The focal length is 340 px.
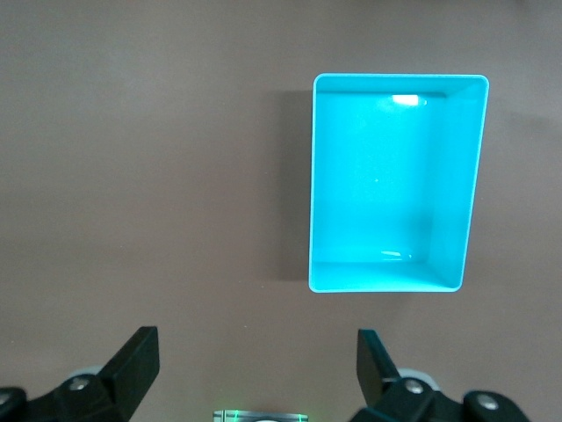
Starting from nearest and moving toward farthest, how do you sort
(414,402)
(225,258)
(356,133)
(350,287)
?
(414,402), (350,287), (356,133), (225,258)

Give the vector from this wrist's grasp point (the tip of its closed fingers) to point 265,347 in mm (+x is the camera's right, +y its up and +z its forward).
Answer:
(-23, -206, 504)

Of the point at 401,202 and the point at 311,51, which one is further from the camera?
the point at 401,202

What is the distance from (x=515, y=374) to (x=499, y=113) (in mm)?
519

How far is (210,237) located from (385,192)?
0.323 meters

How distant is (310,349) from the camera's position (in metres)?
0.669

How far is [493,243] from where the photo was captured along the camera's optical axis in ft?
2.039

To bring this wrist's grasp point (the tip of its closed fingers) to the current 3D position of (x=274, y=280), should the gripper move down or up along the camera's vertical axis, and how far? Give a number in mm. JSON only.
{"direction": "down", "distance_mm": 66}

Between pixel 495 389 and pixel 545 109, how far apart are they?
551 millimetres

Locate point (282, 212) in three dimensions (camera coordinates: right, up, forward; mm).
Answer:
(-1, 0, 605)

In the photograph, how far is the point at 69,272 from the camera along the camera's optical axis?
628mm

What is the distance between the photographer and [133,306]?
646 millimetres

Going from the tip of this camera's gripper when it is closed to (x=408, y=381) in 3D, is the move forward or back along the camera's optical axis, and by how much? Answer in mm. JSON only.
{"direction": "back", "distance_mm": 58}

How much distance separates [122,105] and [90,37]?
11.2 centimetres

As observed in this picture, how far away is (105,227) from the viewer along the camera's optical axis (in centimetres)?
61.0

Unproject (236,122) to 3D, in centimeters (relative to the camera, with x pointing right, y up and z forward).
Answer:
(-7.8, 15.1, 57.0)

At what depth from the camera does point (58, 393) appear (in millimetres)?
102

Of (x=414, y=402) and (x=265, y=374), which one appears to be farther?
(x=265, y=374)

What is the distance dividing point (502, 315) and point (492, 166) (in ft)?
0.963

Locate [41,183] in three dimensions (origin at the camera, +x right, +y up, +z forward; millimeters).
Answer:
(-424, 51, 591)

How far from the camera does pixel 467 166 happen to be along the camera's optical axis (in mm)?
507

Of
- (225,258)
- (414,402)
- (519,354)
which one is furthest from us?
(519,354)

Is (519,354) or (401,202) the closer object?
(401,202)

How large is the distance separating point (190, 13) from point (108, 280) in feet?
1.596

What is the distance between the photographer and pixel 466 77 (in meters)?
0.448

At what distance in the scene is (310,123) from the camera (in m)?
0.571

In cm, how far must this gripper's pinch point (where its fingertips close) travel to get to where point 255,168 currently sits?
44.7
